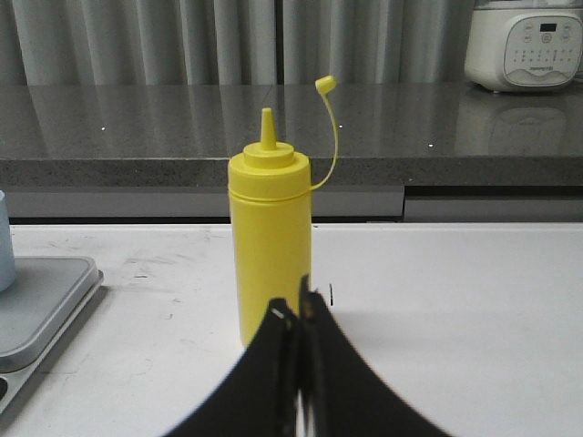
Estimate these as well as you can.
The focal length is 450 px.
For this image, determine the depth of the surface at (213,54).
1156 millimetres
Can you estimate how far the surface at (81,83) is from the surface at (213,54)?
370 millimetres
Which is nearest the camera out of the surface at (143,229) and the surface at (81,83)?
the surface at (143,229)
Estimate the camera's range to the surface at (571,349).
378 millimetres
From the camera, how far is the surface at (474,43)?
972 millimetres
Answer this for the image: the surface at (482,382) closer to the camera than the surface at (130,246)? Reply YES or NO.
YES
